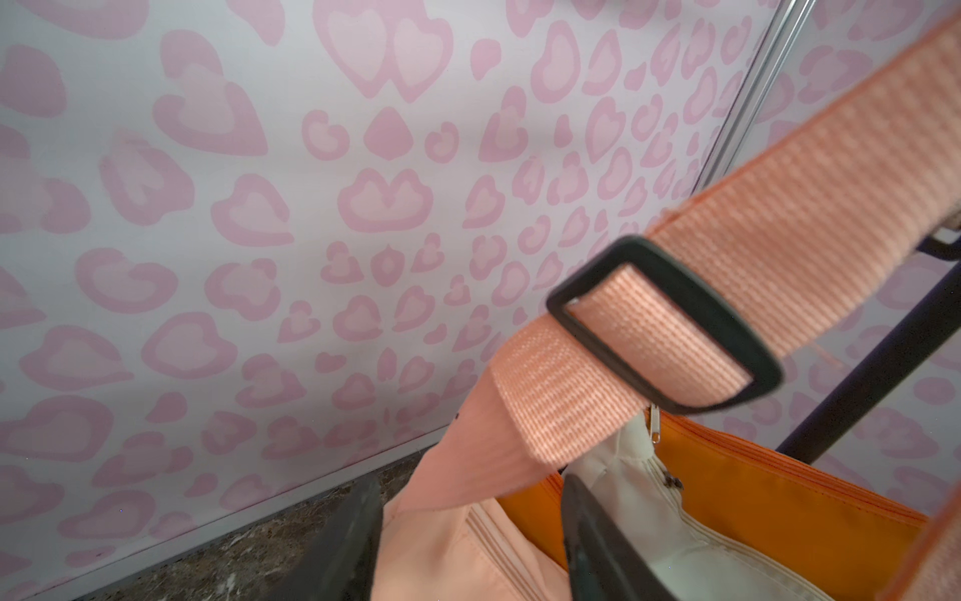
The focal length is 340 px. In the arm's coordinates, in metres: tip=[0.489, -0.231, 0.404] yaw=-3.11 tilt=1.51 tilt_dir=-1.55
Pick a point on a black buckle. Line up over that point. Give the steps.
Black buckle: at (628, 245)
Going straight down, the gripper lands at: (470, 489)
Offset right in the picture: about 0.019 m
Offset up in the picture: about 0.003 m
Picture right, in the arm's axes = (cos(yaw), sin(yaw)) = (cos(-3.11), sin(-3.11)) = (-1.000, -0.032)
Picture up, in the arm's axes = (-sin(yaw), cos(yaw)) = (0.032, -1.000)
Move = offset right * picture right + offset up * picture up = 0.019 * (-1.000, -0.032) + 0.003 * (0.032, -1.000) = (-0.019, -0.004) m
New position = tip + move = (0.489, -0.231) + (-0.019, -0.004) = (0.470, -0.235) m
Distance to move = sqrt((-0.019)^2 + (-0.004)^2) = 0.019 m
Lined up already (within 0.02 m)? 0.019 < 0.02, so yes
